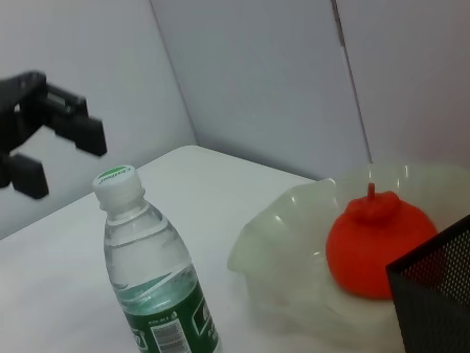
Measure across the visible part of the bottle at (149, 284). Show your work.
Real span ≈ 5.6 cm
Endpoints: (118, 297), (193, 267)
Span in pixels = √((193 − 118)² + (297 − 267)²) = 81 px
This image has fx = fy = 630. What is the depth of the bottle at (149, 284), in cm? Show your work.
Distance from the camera = focal length × real span / span in pixels = 630 × 5.6 / 81 = 43.6 cm
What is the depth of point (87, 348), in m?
0.570
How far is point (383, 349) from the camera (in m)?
0.449
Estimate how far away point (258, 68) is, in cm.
72.9
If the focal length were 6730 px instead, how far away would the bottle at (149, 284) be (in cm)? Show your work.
Distance from the camera = focal length × real span / span in pixels = 6730 × 5.6 / 81 = 465.3 cm
